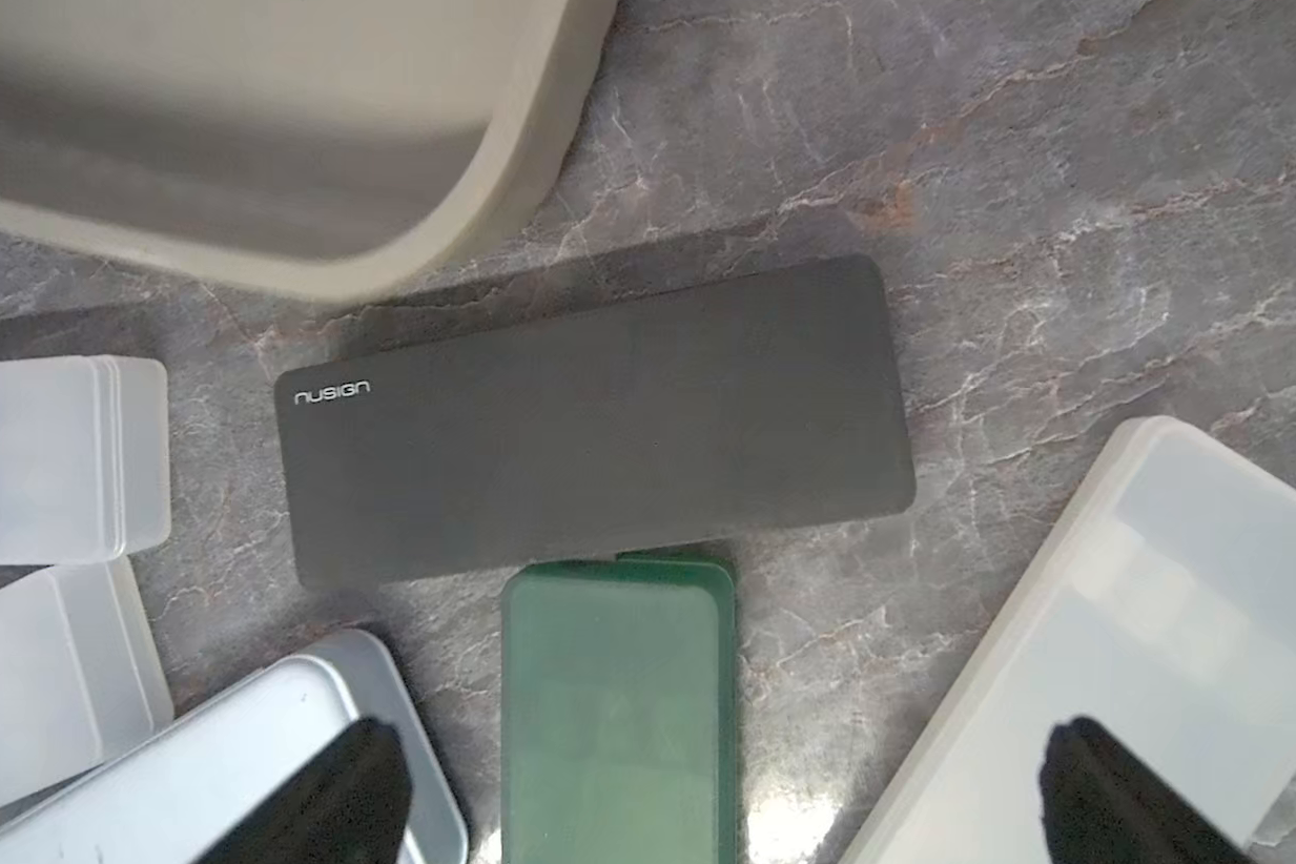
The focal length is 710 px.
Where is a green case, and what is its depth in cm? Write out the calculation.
Location: (618, 787)
Edge pixels: (500, 779), (740, 779)
Size in pixels = 740 - 500 = 240 px
Physical size ≈ 7.0 cm
Distance from the camera = focal length · physical size / size in pixels = 710 · 7.0 / 240 = 20.7 cm
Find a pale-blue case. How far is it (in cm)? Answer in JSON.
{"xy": [170, 819], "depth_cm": 22.2}
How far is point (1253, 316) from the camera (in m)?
0.20
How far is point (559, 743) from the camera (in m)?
0.20
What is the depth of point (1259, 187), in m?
0.20
